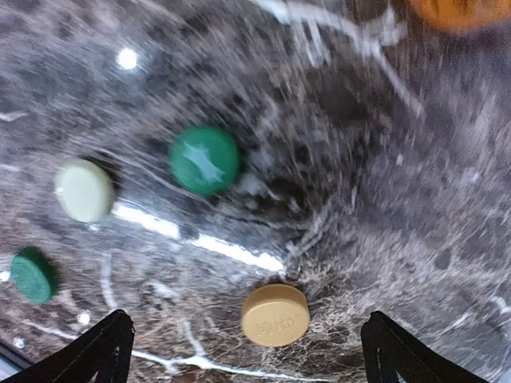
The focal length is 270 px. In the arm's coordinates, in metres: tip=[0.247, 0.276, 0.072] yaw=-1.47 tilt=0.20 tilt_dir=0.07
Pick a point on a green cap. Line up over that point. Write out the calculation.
Green cap: pixel (204, 157)
Where the gripper would land: (248, 267)
Offset right in the picture ≈ -0.018 m
Offset up in the picture ≈ 0.060 m
Picture right, in the arm's axes = (cos(yaw), sin(yaw)) = (cos(-1.47), sin(-1.47)) = (0.101, -0.995)
Picture up, in the arm's axes = (-sin(yaw), cos(yaw)) = (0.995, 0.101)
Move = offset right × picture right + offset up × picture up = -0.018 × (0.101, -0.995) + 0.060 × (0.995, 0.101) = (0.058, 0.024) m
Goal = tip + move = (0.247, 0.276) + (0.058, 0.024) = (0.305, 0.300) m
Distance to move = √(0.058² + 0.024²) = 0.063 m
Already lined up (within 0.02 m)? 0.063 ≥ 0.02, so no
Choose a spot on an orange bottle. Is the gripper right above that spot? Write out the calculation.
Orange bottle: pixel (445, 15)
Where the gripper would land: (248, 267)
Offset right in the picture ≈ 0.093 m
Offset up in the picture ≈ 0.131 m
Picture right, in the arm's axes = (cos(yaw), sin(yaw)) = (cos(-1.47), sin(-1.47)) = (0.101, -0.995)
Picture up, in the arm's axes = (-sin(yaw), cos(yaw)) = (0.995, 0.101)
Move = offset right × picture right + offset up × picture up = 0.093 × (0.101, -0.995) + 0.131 × (0.995, 0.101) = (0.140, -0.079) m
Goal = tip + move = (0.247, 0.276) + (0.140, -0.079) = (0.387, 0.197) m
Distance to move = √(0.140² + (-0.079)²) = 0.161 m
Lined up (within 0.02 m)? 0.161 ≥ 0.02, so no
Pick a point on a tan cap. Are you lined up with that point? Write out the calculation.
Tan cap: pixel (275, 311)
Where the gripper would land: (248, 267)
Offset right in the picture ≈ 0.015 m
Offset up in the picture ≈ -0.023 m
Picture right, in the arm's axes = (cos(yaw), sin(yaw)) = (cos(-1.47), sin(-1.47)) = (0.101, -0.995)
Picture up, in the arm's axes = (-sin(yaw), cos(yaw)) = (0.995, 0.101)
Move = offset right × picture right + offset up × picture up = 0.015 × (0.101, -0.995) + (-0.023) × (0.995, 0.101) = (-0.021, -0.017) m
Goal = tip + move = (0.247, 0.276) + (-0.021, -0.017) = (0.226, 0.259) m
Distance to move = √((-0.021)² + (-0.017)²) = 0.027 m
Lined up (within 0.02 m)? 0.027 ≥ 0.02, so no
